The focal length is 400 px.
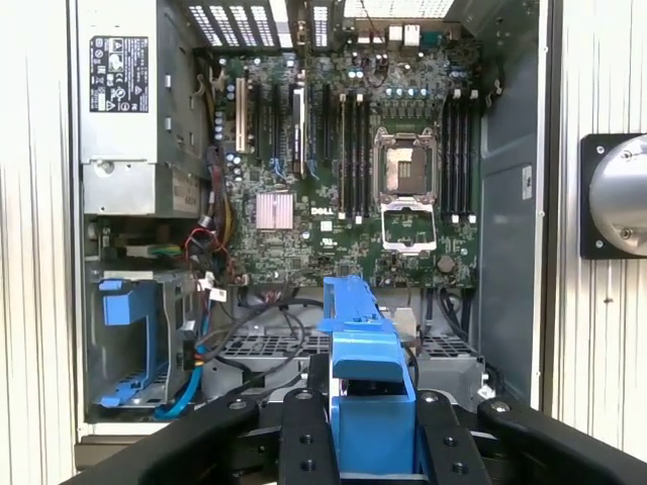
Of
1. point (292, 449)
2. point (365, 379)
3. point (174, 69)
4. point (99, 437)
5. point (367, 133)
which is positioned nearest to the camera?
point (292, 449)

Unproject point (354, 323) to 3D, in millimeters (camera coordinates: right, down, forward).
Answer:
(10, 25, 130)

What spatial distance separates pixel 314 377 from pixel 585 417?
57.1 centimetres

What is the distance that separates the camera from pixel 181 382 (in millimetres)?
386

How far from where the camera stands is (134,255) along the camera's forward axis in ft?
1.321

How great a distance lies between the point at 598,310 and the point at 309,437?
0.579m

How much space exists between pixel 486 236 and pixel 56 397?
484mm

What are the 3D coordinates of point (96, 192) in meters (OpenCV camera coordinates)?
(-0.196, -0.048, 0.344)

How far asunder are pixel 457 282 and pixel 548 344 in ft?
0.538

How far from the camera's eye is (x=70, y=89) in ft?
1.111

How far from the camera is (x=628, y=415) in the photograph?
53.3 centimetres

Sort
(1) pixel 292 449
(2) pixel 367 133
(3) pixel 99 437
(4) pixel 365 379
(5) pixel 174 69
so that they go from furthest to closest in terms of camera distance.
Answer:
(2) pixel 367 133
(5) pixel 174 69
(3) pixel 99 437
(4) pixel 365 379
(1) pixel 292 449

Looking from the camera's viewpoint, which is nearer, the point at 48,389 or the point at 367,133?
the point at 48,389

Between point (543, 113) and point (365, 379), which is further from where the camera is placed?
point (543, 113)

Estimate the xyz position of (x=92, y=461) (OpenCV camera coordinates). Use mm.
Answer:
(-195, 181, 335)

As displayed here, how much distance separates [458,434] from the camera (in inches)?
3.68

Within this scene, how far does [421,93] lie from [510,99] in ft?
0.360

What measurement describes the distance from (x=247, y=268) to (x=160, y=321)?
0.123 meters

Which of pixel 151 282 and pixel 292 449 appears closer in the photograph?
pixel 292 449

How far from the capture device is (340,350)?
11.4 cm

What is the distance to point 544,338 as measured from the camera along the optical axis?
349 mm

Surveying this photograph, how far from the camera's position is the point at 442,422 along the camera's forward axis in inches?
3.91

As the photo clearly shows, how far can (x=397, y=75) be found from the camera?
1.600ft
